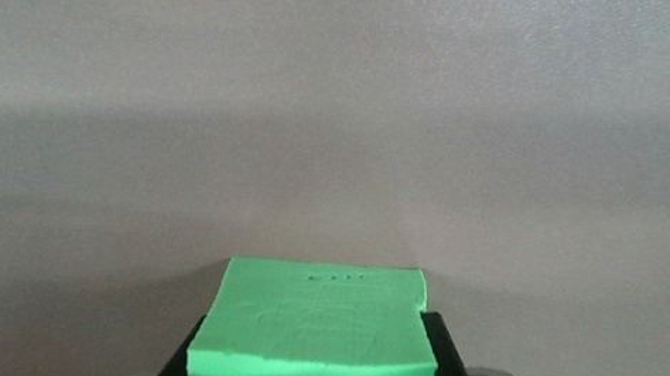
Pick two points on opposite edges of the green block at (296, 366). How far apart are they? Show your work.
Actual size ≈ 5.4 cm
Edge pixels: (188, 366), (434, 366)
Size in the image = 434 - 188 = 246 px
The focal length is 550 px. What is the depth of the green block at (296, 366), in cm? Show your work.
Depth = focal length * actual size / size in the image = 550 * 5.4 / 246 = 12.1 cm
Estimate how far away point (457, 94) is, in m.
0.171
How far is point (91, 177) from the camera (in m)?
0.171
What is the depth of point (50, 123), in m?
0.168
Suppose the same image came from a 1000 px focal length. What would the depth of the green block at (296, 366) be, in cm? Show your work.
Depth = focal length * actual size / size in the image = 1000 * 5.4 / 246 = 22.0 cm
